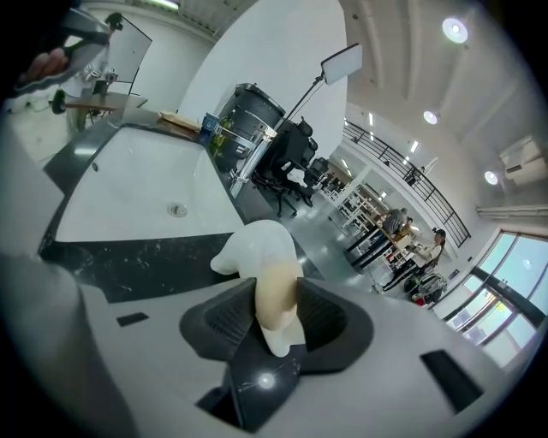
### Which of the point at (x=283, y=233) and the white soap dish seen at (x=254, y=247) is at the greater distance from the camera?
point at (x=283, y=233)

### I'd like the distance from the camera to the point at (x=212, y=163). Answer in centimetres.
39.3

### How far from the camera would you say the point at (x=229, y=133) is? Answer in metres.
0.282

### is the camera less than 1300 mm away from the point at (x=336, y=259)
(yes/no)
No.

